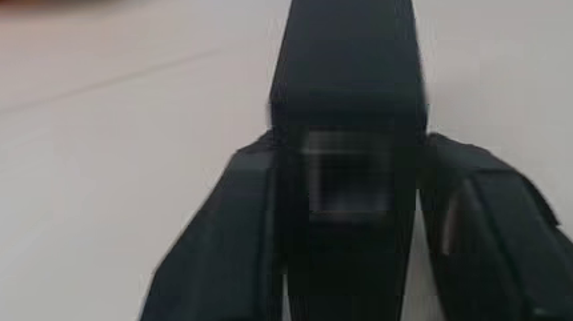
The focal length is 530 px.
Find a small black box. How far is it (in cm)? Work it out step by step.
Pixel: (349, 109)
Opposite edges: (277, 147), (421, 147)
Apparent span = 421 - 277 = 144 px
Physical span ~ 2.1 cm
Distance from the camera = focal length * physical span / apparent span = 530 * 2.1 / 144 = 7.7 cm
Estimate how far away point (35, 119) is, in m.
0.17
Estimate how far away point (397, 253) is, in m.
0.09
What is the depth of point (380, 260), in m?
0.09
